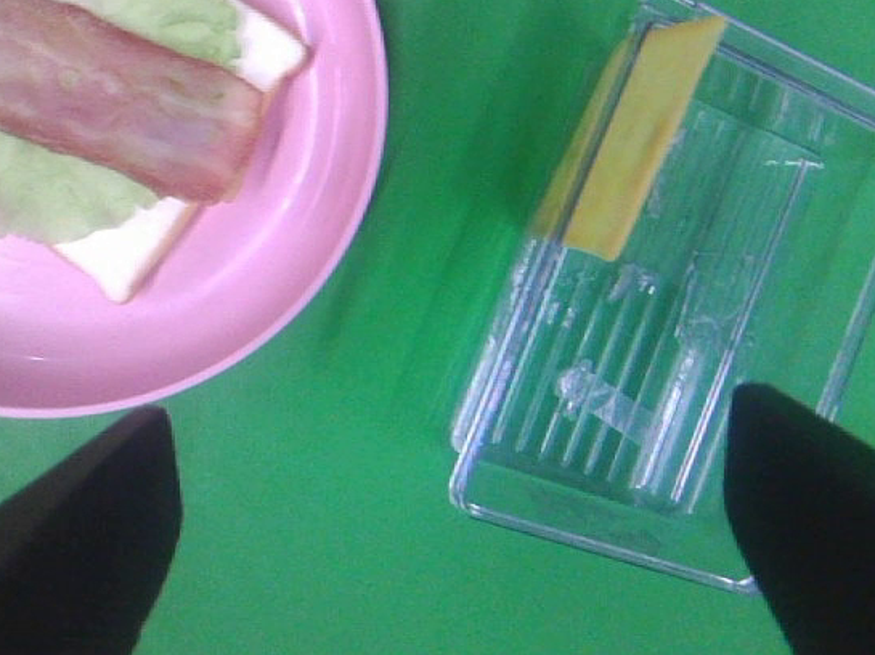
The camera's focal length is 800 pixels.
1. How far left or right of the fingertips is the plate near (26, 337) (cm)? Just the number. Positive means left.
+13.9
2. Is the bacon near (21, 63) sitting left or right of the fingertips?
left
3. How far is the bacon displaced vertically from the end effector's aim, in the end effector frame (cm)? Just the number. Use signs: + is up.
+3.5
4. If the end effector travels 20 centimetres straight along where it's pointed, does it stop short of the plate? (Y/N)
N
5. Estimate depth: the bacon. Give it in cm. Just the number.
25.3
